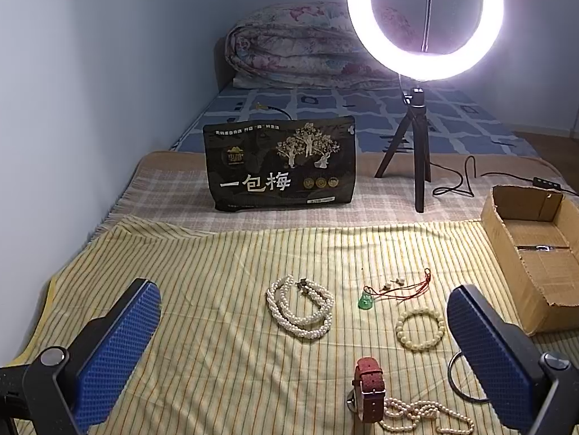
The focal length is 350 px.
the black snack bag physical width ... 142 millimetres.
range the tripod seen at <415, 116> to the striped cloth seen at <231, 418> ... 513 millimetres.
the black snack bag depth estimate ... 545 millimetres.
the black snack bag maximum length ... 240 millimetres.
more distant: the tripod or the striped cloth seen at <231, 418> ... The tripod.
